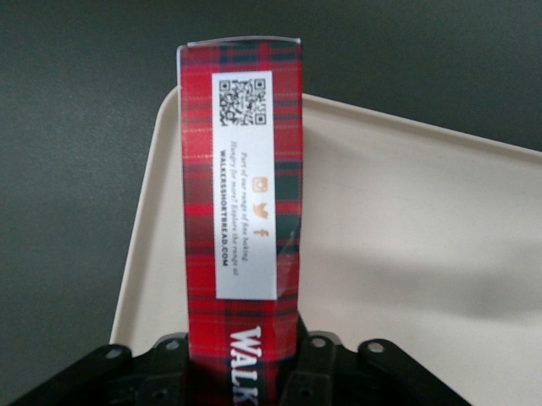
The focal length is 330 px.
> What distance separates the point at (95, 325) from the camera?
Maybe 205 mm.
> Where in the image can you see the red cookie box?
(243, 211)
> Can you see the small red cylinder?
No.
> Find the tray. Give the pixel, then the depth in millimeters.
(407, 254), 220 mm
